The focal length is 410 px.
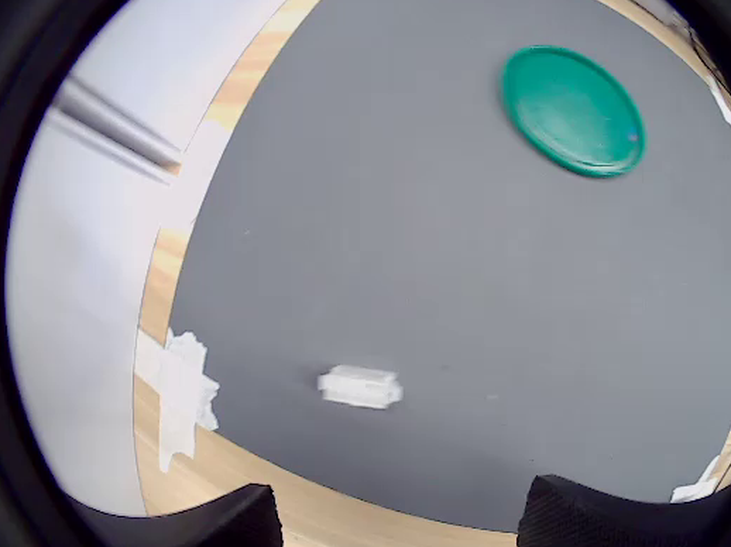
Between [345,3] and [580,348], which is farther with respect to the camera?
[345,3]

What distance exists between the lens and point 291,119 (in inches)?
7.36

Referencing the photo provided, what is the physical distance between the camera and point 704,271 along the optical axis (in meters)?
0.136

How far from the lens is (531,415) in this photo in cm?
15.0

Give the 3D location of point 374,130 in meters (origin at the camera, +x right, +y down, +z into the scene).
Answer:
(0.003, -0.067, 0.178)

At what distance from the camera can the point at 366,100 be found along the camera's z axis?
0.181 m

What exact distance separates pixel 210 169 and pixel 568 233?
0.181 meters

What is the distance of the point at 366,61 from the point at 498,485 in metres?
0.224

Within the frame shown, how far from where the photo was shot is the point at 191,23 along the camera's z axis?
0.133 m

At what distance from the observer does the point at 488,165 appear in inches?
6.53

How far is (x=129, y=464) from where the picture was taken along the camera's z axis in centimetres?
17.4

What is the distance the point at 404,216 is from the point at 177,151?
5.42 inches

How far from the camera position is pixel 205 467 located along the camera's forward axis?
174mm

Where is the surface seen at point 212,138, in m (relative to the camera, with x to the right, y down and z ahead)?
(-0.089, -0.077, 0.196)

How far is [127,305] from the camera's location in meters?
0.179

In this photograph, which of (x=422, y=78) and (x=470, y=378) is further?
(x=422, y=78)

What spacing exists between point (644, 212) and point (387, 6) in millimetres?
194

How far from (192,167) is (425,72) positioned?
13.7 centimetres

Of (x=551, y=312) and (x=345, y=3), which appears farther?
(x=345, y=3)

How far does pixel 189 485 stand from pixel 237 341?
108 mm

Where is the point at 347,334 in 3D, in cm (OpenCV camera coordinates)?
(-0.7, 2.6, 16.8)
